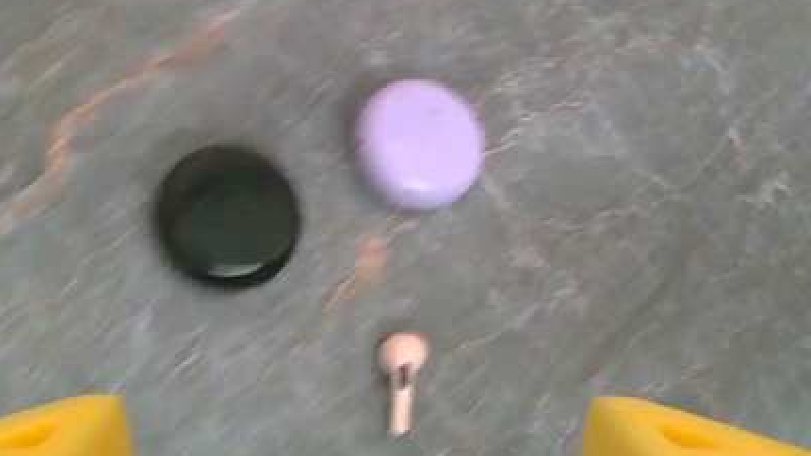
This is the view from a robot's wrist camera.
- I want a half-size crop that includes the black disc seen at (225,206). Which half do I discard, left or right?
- right
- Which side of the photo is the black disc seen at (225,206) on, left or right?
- left
